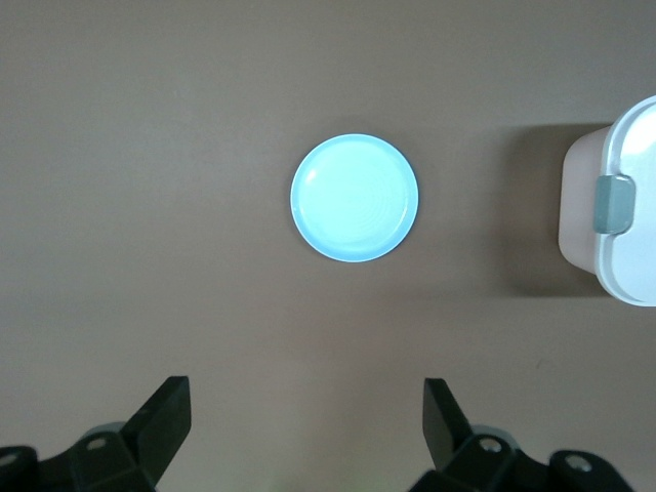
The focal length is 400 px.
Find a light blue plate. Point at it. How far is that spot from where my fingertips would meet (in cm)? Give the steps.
Where the fingertips would meet: at (306, 400), depth ≈ 16.4 cm
Light blue plate: at (354, 187), depth ≈ 58.8 cm
Forward = object depth − fingertip depth = 58.8 − 16.4 = 42.4 cm
Right of the fingertips ≈ 4.4 cm
Down from the fingertips ≈ -15.6 cm
Straight-line distance = √(forward² + right² + down²) = √(42.4² + 4.4² + (-15.6)²) = 45.4 cm
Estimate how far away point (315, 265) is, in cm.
61.6
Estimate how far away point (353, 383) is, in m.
0.644
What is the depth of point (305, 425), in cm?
65.6
